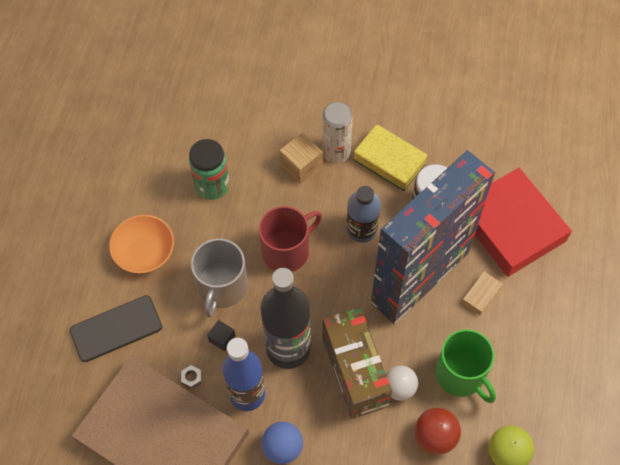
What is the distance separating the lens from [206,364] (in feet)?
5.486

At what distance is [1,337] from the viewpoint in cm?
169.6

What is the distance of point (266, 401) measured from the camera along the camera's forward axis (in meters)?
1.644

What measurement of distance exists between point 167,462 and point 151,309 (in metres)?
0.275

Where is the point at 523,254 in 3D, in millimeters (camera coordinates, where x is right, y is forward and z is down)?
(370, 1710, 38)

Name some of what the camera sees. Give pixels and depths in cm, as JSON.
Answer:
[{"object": "phone", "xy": [115, 328], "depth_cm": 169.3}, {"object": "box", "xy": [156, 423], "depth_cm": 159.5}]

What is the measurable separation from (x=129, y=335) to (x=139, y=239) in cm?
18.4

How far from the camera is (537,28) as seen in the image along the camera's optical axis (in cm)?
197.8

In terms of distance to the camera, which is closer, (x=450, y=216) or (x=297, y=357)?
(x=450, y=216)

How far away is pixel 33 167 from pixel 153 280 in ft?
1.091

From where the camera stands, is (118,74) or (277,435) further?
(118,74)

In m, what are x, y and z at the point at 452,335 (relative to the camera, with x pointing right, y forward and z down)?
(0.229, 1.591, 0.166)

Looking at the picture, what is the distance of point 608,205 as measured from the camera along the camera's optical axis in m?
1.801

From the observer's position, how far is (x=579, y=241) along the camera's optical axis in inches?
69.67

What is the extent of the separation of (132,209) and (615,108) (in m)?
0.938

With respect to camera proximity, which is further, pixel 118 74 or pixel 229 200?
pixel 118 74

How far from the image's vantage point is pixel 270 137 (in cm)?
186.9

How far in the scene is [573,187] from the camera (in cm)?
181.8
